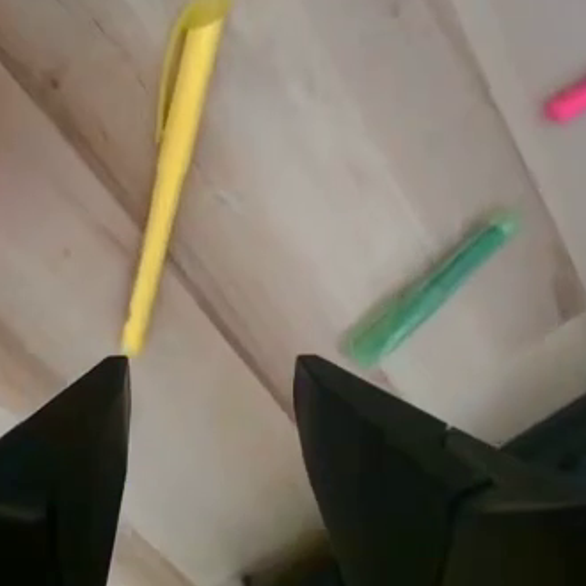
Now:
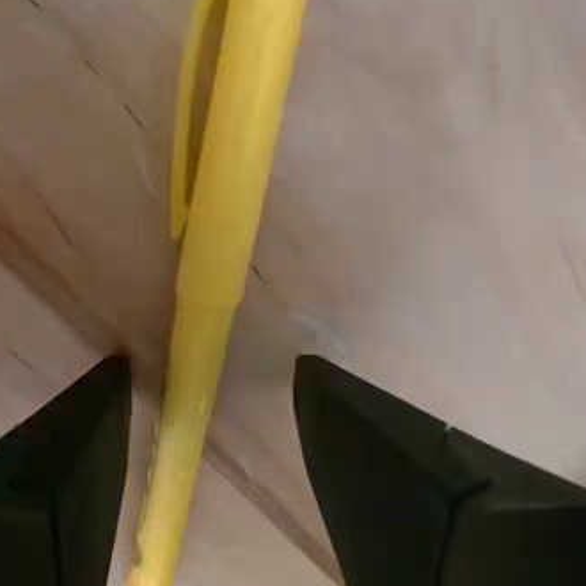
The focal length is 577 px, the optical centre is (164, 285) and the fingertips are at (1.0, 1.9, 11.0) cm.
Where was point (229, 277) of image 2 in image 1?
[183, 162]
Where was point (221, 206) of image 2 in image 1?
[180, 127]
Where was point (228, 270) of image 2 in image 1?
[182, 159]
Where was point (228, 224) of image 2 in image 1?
[183, 136]
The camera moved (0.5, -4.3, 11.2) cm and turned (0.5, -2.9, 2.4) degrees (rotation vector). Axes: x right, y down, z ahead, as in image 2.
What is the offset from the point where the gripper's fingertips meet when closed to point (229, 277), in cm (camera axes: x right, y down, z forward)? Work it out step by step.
Match in image 1: (183, 162)
Lens distortion: small
With the camera's turn undone = (183, 162) rotated by (-0.5, 2.9, -2.4) degrees = (207, 166)
Parallax in y = 166 - 277 = -111 px
Pixels from centre = 166 - 285 = -119 px
Depth = (focal length · move down - pixels from centre · move ahead) / parallax = (577 · (-4.3) - (-119) · 11.2) / (-111) = (-2481.1 - (-1332.8)) / (-111) = -1148.3 / (-111) = 10.3 cm
Right of the camera = (x - centre x) · depth / focal length = (229 - 164) · 10.3 / 577 = 1.2 cm
Down from the camera = (y - centre y) · depth / focal length = (277 - 285) · 10.3 / 577 = -0.1 cm
From the fingertips = (right, down, depth) - fingertips = (1.2, -0.1, 10.3) - (1.0, 1.9, 11.0) = (0.2, -2.0, -0.7) cm
Between the fingers? no
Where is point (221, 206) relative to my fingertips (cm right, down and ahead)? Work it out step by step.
Match in image 1: (180, 127)
Lens distortion: small
With the camera's turn undone = (180, 127) rotated by (-0.5, 2.9, -2.4) degrees = (203, 131)
Parallax in y = 131 - 206 = -75 px
Pixels from centre = 131 - 285 = -154 px
Depth = (focal length · move down - pixels from centre · move ahead) / parallax = (577 · (-4.3) - (-154) · 11.2) / (-75) = (-2481.1 - (-1724.8)) / (-75) = -756.3 / (-75) = 10.1 cm
Right of the camera = (x - centre x) · depth / focal length = (221 - 164) · 10.1 / 577 = 1.0 cm
Down from the camera = (y - centre y) · depth / focal length = (206 - 285) · 10.1 / 577 = -1.4 cm
From the fingertips = (right, down, depth) - fingertips = (1.0, -1.4, 10.1) - (1.0, 1.9, 11.0) = (0.0, -3.3, -0.9) cm
Between the fingers? no
